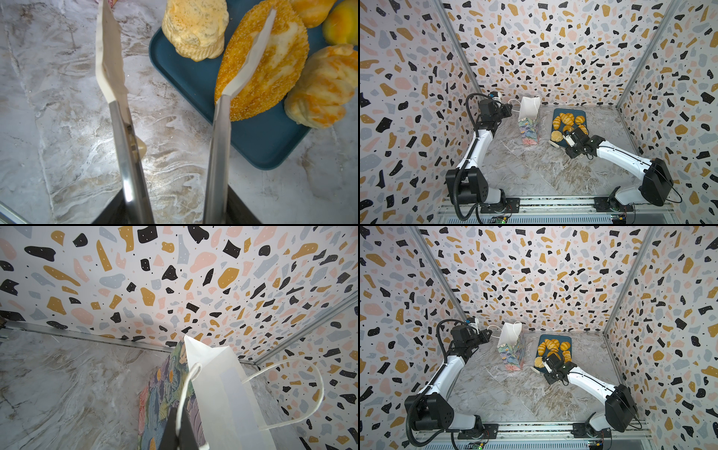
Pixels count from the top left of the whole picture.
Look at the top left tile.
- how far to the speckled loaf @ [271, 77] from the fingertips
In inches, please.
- Approximately 5.7 inches.
